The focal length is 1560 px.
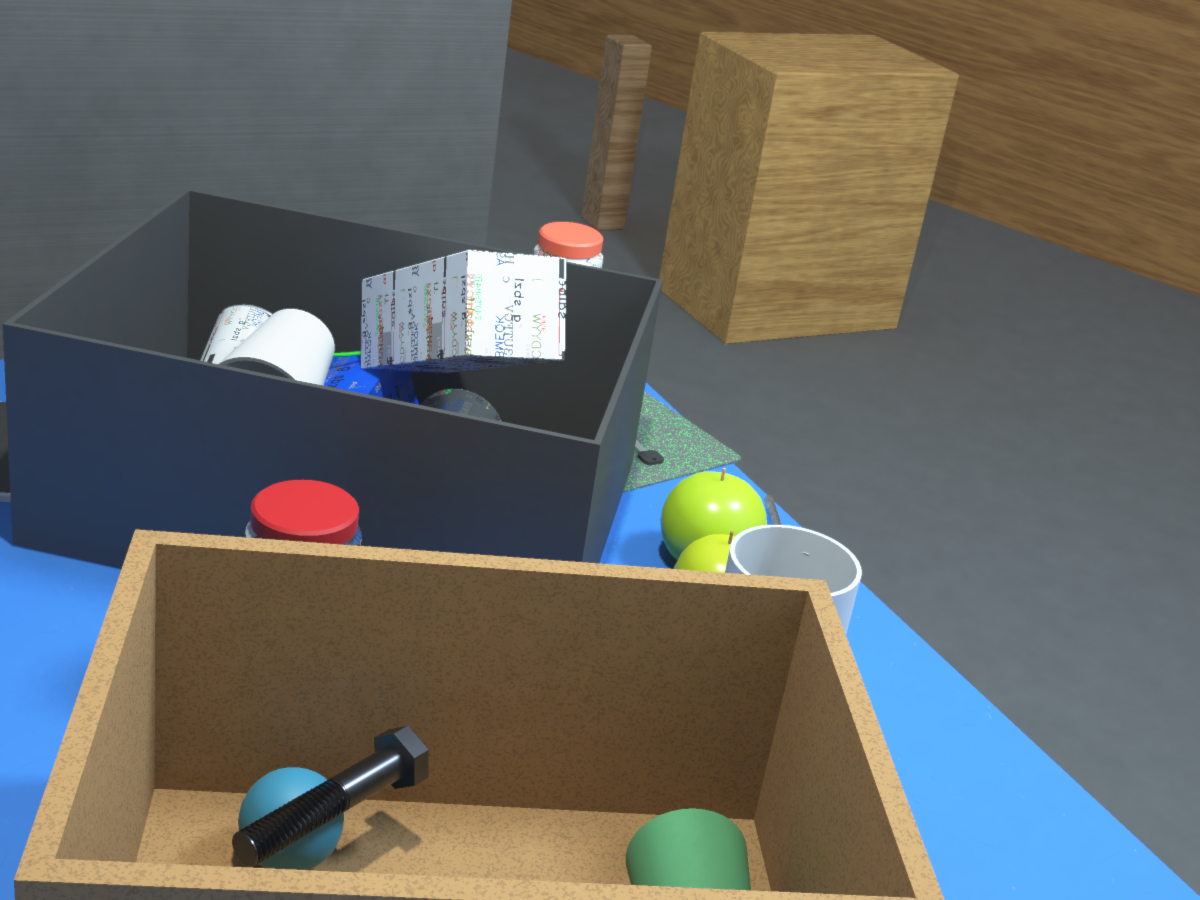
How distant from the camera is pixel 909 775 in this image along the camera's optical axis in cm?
101.2

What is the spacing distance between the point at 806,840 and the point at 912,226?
2719 mm

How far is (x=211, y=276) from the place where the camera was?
131.2 cm

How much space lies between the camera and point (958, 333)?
3.559 m

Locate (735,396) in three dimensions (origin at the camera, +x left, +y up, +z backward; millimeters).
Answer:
(-269, 106, -3100)

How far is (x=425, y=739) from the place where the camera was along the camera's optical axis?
0.900 metres

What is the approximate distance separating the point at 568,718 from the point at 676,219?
2.629 m

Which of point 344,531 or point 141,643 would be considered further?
point 344,531

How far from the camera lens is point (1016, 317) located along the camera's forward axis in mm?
3699

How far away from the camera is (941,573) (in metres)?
2.602

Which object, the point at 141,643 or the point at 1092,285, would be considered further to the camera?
the point at 1092,285

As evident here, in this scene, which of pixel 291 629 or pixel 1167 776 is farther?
pixel 1167 776

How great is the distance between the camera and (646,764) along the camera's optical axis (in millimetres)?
921

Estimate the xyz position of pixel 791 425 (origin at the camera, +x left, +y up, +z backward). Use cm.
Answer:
(-37.0, 4.7, -301.9)

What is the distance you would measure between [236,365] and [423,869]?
0.391 m

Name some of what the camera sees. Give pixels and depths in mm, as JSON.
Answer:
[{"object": "box", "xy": [465, 313], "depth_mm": 1043}, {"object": "bolt", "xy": [336, 795], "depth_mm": 825}]

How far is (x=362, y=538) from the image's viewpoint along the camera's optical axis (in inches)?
41.26

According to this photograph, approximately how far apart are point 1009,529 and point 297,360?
1.966 m
